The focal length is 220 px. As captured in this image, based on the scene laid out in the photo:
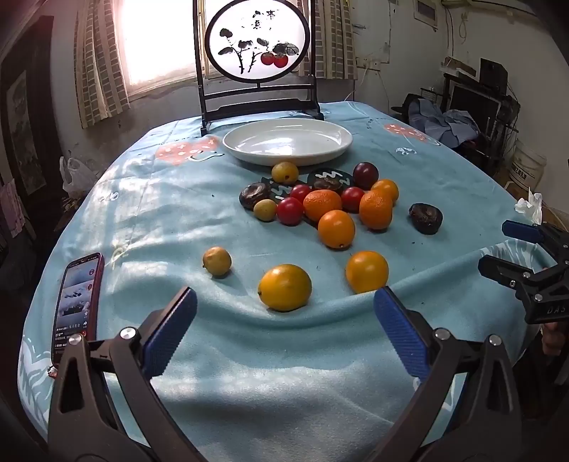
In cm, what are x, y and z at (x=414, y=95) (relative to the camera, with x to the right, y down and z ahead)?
(83.2, -83.6, 103.9)

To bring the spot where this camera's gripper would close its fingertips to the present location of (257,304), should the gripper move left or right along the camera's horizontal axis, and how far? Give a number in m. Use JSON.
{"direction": "left", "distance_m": 0.022}

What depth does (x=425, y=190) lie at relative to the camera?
0.995 ft

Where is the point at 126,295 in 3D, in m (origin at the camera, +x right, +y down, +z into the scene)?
(-0.163, 0.072, 0.174)

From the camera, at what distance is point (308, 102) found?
61.6 centimetres

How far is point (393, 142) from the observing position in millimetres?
432

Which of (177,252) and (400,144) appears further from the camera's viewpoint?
(400,144)

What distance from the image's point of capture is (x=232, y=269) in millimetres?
208

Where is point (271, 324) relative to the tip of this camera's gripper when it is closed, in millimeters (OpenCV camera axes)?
(-10, 41, 24)

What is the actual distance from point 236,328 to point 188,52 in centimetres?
134.5

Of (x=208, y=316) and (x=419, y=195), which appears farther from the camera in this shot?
(x=419, y=195)

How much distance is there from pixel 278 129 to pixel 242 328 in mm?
457

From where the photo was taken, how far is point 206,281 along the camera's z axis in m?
0.18

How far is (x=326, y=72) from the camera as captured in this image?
2.997 feet

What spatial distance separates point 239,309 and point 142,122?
52.91 inches

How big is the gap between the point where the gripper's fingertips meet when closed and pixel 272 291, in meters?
0.03

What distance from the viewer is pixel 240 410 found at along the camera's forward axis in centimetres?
9.6

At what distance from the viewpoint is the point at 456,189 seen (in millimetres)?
299

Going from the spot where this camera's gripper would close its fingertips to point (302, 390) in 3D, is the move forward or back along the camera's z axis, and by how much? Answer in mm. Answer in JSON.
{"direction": "back", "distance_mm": 24}

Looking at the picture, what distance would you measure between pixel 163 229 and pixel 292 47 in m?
0.59

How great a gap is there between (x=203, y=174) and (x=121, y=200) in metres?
0.16

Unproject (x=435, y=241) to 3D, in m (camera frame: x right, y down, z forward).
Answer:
(0.182, 0.020, 0.219)

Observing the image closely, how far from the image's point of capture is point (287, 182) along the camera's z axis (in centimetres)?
31.5

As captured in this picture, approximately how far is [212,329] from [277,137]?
1.385 feet

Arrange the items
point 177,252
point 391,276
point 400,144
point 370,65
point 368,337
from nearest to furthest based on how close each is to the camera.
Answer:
point 368,337 < point 391,276 < point 177,252 < point 400,144 < point 370,65

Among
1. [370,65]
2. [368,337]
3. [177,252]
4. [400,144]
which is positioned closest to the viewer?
[368,337]

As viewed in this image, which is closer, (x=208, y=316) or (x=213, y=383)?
(x=213, y=383)
